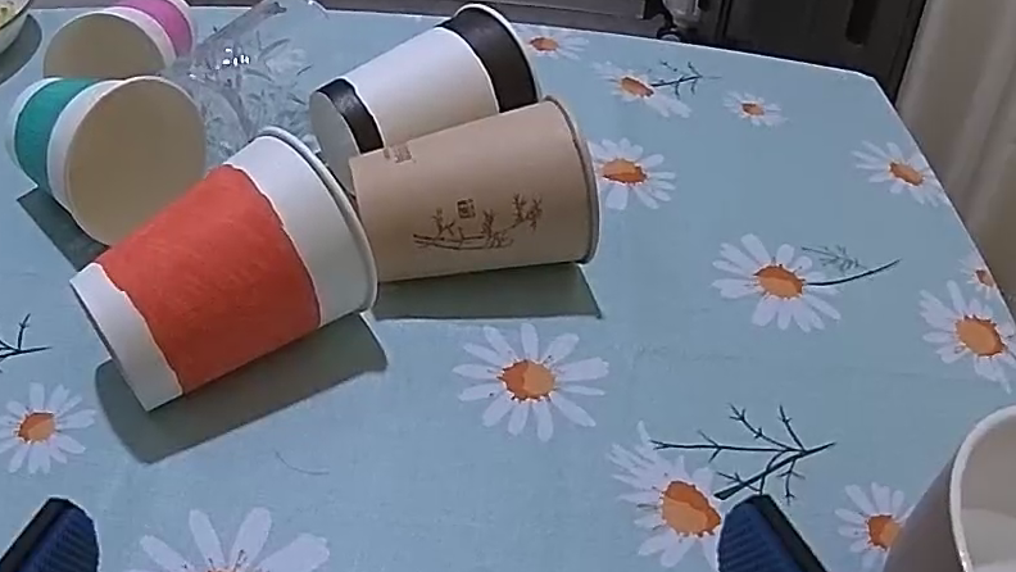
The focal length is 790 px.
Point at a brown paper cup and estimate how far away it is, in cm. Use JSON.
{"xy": [477, 209], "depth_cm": 29.0}
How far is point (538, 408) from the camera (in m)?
0.28
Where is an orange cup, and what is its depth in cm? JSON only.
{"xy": [227, 284], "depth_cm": 25.2}
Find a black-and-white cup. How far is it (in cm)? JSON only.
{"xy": [432, 85], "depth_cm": 34.2}
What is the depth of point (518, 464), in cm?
25.7
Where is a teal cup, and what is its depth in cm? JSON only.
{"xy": [105, 143], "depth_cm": 30.9}
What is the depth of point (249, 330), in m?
0.26
